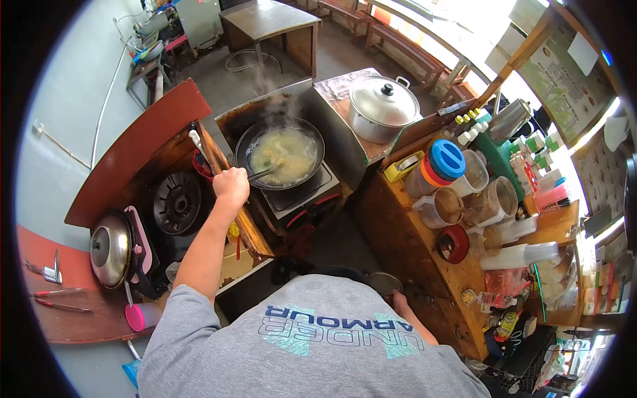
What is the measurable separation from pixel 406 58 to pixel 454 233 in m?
2.301

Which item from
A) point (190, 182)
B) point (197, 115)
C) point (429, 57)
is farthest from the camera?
point (429, 57)

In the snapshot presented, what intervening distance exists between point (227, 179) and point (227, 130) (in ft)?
1.120

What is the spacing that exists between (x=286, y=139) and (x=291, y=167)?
0.127 metres

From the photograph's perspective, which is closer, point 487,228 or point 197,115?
point 197,115

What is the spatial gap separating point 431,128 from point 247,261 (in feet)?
2.850

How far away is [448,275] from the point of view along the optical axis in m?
0.699

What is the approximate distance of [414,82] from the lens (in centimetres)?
206.4

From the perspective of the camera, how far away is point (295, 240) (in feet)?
3.576

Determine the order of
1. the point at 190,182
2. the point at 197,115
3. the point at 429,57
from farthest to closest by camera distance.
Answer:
the point at 429,57, the point at 190,182, the point at 197,115

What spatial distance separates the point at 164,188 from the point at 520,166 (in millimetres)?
1503

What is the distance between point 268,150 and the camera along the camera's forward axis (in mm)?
742

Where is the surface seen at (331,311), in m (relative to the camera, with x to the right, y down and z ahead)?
(0.004, 0.173, 0.303)

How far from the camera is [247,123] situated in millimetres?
679

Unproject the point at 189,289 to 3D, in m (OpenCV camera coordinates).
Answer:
(-0.256, 0.155, 0.288)

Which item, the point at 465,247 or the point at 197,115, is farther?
the point at 465,247

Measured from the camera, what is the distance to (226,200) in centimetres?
40.4

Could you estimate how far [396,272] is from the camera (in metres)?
1.154

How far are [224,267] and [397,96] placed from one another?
3.350 feet

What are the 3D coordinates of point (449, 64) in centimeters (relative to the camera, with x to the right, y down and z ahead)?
(148.3, -175.2, 174.5)

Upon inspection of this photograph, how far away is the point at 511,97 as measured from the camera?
1.047m

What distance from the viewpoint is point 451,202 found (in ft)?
2.311
